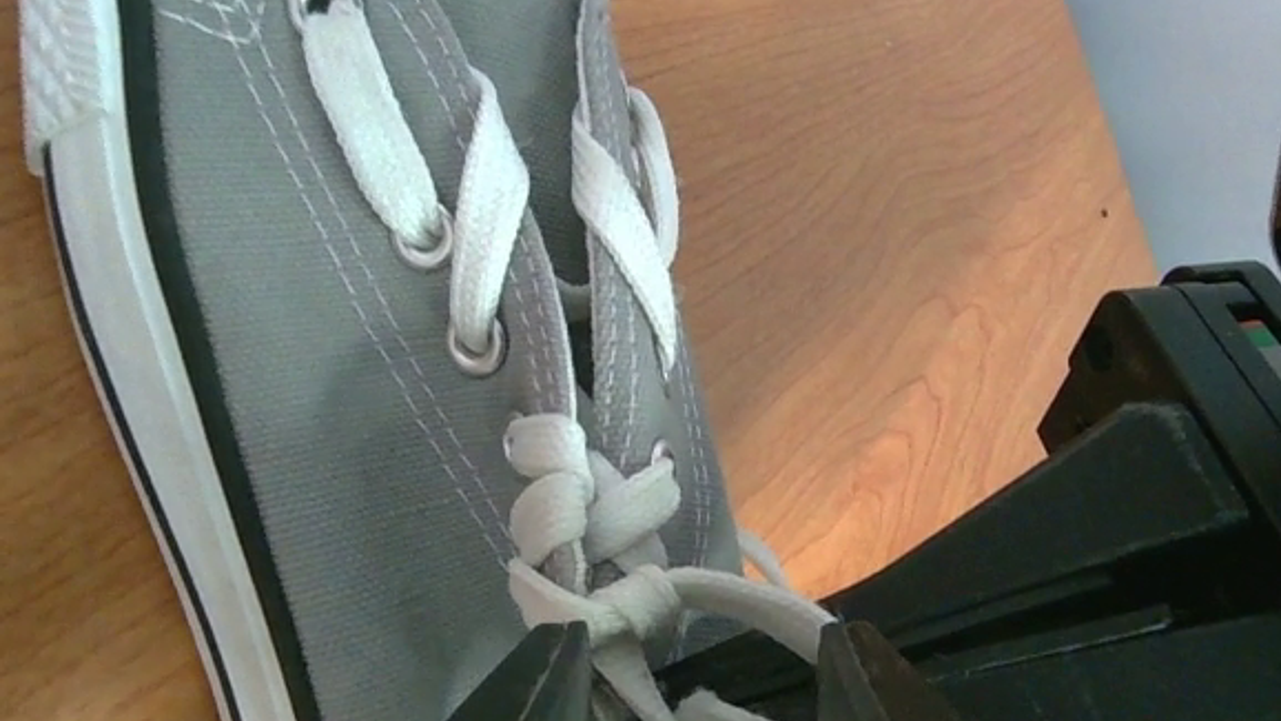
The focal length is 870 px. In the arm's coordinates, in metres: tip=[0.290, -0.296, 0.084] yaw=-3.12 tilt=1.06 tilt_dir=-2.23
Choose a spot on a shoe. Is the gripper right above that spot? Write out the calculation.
Shoe: at (342, 143)
Going straight down, the gripper lands at: (477, 669)
Gap right in the picture ≈ -0.034 m
Gap up in the picture ≈ 0.066 m
Picture right, in the arm's axes = (cos(yaw), sin(yaw)) = (cos(-3.12), sin(-3.12)) = (-1.000, -0.022)
Picture up, in the arm's axes = (-sin(yaw), cos(yaw)) = (0.022, -1.000)
Move = gap right × picture right + gap up × picture up = -0.034 × (-1.000, -0.022) + 0.066 × (0.022, -1.000) = (0.035, -0.065) m
New position = tip + move = (0.290, -0.296) + (0.035, -0.065) = (0.325, -0.361) m
Distance to move = √(0.035² + (-0.065)²) = 0.074 m
Lined up (within 0.02 m)? 0.074 ≥ 0.02, so no
